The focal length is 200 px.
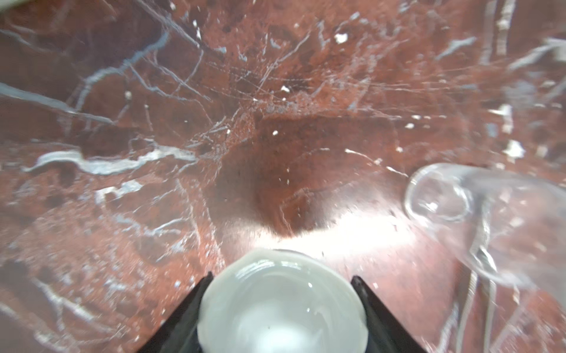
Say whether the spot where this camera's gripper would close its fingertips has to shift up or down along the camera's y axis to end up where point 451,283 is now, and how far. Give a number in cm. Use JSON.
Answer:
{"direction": "down", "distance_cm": 2.2}

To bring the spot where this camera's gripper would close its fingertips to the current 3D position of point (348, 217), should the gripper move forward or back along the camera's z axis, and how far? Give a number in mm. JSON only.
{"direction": "forward", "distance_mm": 43}

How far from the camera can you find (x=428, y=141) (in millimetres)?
126

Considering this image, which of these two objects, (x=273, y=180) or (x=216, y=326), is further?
(x=273, y=180)

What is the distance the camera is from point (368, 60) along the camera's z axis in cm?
11.9

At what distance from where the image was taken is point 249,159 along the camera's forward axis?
0.133 m

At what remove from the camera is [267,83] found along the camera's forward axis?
12.4 cm

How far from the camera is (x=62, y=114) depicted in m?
0.133

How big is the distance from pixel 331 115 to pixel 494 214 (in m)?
0.087

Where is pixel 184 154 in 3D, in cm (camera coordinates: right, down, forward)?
(-6.6, -1.3, 13.5)

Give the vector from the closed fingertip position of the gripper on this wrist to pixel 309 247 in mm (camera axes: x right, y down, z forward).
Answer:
(21, -2, 49)

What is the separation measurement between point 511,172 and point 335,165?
0.112m

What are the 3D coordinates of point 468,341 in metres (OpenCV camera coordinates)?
(0.143, 0.119, 0.152)

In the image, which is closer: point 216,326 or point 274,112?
point 216,326

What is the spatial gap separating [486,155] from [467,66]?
0.176 feet

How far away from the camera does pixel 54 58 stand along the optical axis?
12.6 cm

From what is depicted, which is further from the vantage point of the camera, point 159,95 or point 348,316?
point 159,95

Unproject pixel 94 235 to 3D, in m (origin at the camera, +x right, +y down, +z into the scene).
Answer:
(-0.141, 0.042, 0.149)

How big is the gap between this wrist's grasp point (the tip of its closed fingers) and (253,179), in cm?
6.6

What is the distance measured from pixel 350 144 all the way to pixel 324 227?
56 mm

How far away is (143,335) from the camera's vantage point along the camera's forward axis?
0.165 metres

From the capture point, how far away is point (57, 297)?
0.530 feet

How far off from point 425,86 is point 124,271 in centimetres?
24.4

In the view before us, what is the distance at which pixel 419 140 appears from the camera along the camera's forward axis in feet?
0.414

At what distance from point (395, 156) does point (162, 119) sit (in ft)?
0.505
